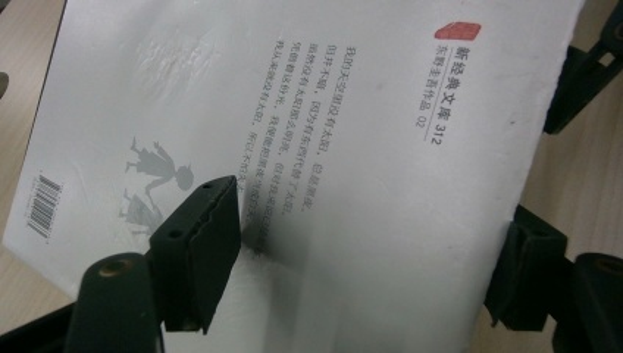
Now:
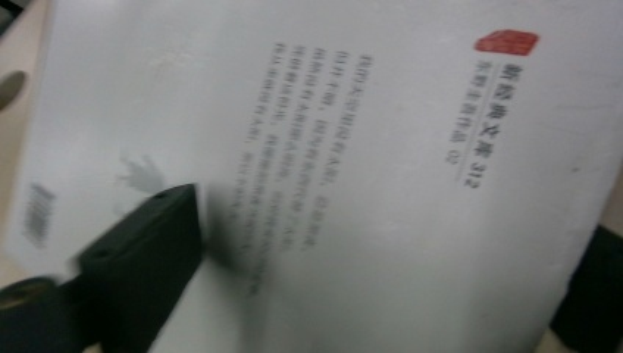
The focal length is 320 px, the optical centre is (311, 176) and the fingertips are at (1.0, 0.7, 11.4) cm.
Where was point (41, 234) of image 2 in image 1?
[48, 224]
